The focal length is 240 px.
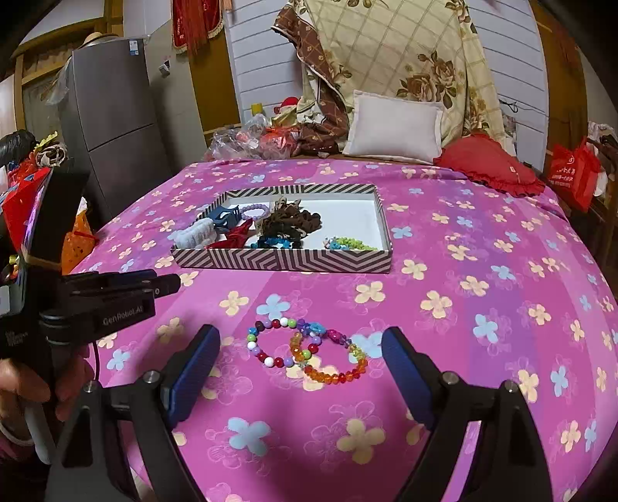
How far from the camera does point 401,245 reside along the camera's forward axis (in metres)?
0.337

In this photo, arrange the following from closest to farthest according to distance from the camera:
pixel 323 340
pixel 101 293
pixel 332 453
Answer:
pixel 101 293
pixel 332 453
pixel 323 340

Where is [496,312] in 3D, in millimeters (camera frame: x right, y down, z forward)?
(243, 60, 209)

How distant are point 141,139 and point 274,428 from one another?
1.630 meters

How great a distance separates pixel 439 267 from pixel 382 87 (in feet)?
3.255

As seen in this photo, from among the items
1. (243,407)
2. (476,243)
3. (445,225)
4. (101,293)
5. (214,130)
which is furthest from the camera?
(214,130)

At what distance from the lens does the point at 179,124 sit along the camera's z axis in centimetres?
143.2

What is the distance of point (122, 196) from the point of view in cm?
108.8

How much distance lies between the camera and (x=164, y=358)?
0.228 meters

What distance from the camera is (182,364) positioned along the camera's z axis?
0.269ft

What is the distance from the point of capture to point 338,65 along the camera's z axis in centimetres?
78.0

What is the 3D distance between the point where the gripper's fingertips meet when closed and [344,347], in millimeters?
112

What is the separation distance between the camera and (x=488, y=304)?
8.76 inches

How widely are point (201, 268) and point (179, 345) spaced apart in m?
0.143

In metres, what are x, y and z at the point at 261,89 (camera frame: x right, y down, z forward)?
(-0.212, -1.004, 1.078)

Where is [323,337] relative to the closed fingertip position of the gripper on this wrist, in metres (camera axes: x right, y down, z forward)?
(0.025, 0.039, 0.105)

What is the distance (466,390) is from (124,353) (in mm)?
346

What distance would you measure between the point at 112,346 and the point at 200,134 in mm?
1655

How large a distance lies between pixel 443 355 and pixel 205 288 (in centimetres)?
30.8

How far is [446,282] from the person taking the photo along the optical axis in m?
0.264

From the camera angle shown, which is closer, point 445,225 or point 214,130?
point 445,225

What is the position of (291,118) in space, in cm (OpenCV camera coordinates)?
(-3.1, -71.7, 100.3)

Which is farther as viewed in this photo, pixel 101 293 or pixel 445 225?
pixel 445 225

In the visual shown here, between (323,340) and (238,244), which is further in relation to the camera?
(238,244)

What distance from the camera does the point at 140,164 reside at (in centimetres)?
114.5

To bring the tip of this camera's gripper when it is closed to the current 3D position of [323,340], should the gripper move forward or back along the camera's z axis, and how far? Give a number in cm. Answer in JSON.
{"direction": "forward", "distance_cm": 10.2}

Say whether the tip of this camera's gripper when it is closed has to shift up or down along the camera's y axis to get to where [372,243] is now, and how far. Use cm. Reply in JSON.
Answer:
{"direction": "up", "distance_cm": 6.8}
